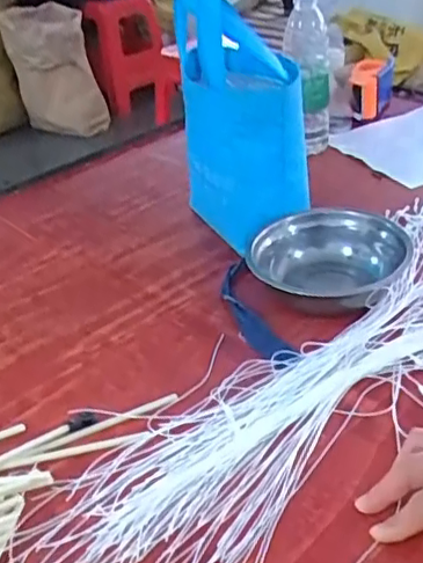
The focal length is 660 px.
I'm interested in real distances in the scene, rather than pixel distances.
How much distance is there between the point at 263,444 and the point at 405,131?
686mm

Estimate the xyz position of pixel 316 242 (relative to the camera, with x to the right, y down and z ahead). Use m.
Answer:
(0.115, -0.042, 0.719)

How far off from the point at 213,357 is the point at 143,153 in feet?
1.698

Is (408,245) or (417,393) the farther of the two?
(408,245)

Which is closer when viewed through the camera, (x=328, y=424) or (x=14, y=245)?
(x=328, y=424)

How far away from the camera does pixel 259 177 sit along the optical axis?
0.710 metres

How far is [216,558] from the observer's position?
42.8 centimetres

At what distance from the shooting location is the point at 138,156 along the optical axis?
1030 millimetres

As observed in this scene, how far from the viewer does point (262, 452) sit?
50.4 cm

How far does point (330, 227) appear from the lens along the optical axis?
726mm

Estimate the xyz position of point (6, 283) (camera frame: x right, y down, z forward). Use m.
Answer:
(-0.234, 0.003, 0.775)

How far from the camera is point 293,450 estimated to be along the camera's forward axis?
50.0cm

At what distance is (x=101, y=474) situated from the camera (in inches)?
19.93

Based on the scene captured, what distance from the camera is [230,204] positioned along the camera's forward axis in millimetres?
734

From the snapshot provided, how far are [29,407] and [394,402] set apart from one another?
321 mm

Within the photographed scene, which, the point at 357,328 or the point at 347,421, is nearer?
the point at 347,421

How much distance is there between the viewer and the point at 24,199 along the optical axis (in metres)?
0.930

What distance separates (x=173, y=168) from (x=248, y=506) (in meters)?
0.596

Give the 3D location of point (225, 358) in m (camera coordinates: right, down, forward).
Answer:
(0.013, 0.071, 0.609)

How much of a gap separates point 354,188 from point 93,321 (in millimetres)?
476

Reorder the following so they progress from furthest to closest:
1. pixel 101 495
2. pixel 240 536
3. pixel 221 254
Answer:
pixel 221 254
pixel 101 495
pixel 240 536

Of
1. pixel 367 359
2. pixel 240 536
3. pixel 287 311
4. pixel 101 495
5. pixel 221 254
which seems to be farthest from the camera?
pixel 221 254

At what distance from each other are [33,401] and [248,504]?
23.6 centimetres
